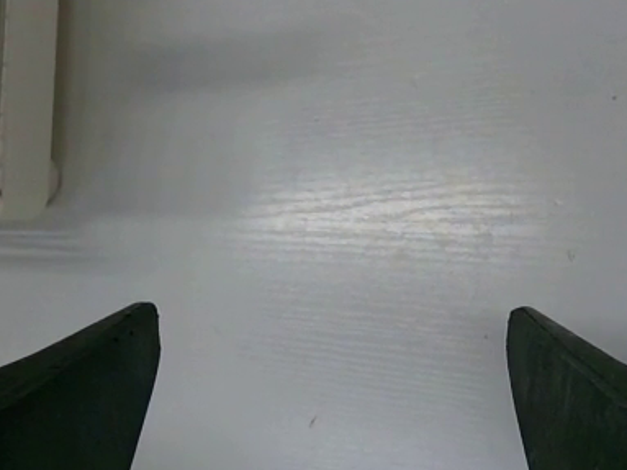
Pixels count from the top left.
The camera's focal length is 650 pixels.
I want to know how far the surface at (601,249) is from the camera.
26.6 cm
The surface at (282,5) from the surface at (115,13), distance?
11.5 cm
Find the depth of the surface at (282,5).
34.0 cm
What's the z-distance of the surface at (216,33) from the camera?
35.8 cm
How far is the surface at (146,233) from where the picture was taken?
37.6 cm
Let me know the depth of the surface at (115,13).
39.1 cm
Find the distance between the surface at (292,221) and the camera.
33.4 cm
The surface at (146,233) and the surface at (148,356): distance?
23.8 cm
